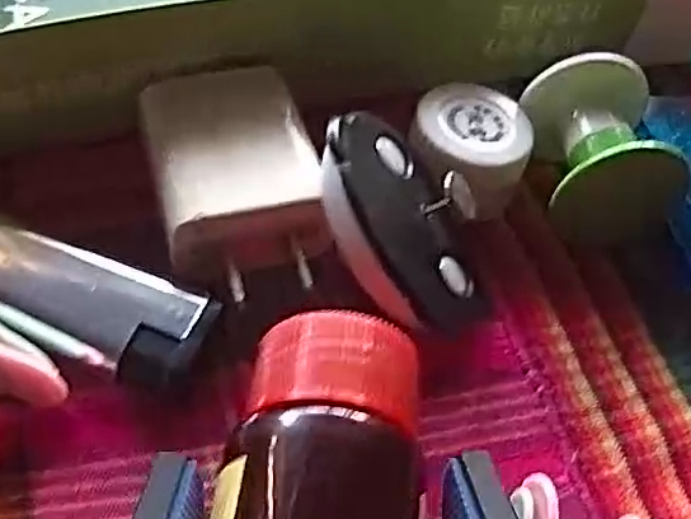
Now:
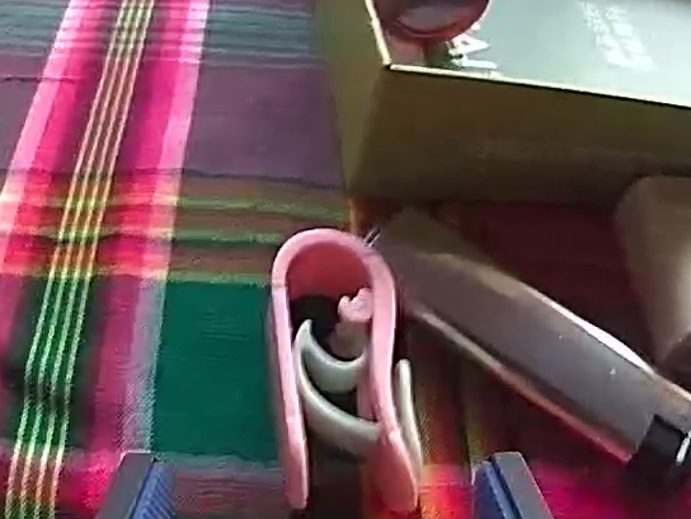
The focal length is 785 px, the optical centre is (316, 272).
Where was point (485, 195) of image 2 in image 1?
[0, 149]
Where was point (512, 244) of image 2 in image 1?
[34, 190]
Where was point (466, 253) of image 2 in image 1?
out of view
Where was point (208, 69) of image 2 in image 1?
out of view
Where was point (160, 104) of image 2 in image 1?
out of view
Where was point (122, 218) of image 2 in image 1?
out of view
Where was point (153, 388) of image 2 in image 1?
out of view
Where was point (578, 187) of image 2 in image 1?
[89, 117]
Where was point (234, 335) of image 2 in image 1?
out of view
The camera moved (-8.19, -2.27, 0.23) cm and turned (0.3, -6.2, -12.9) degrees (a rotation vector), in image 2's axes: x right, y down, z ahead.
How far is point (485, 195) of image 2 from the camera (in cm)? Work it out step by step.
In image 1: (0, 149)
Lens distortion: too large to triangulate
Estimated depth ≈ 16.8 cm
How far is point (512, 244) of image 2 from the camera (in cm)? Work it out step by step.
In image 1: (34, 190)
Lens distortion: too large to triangulate
Estimated depth ≈ 16.9 cm
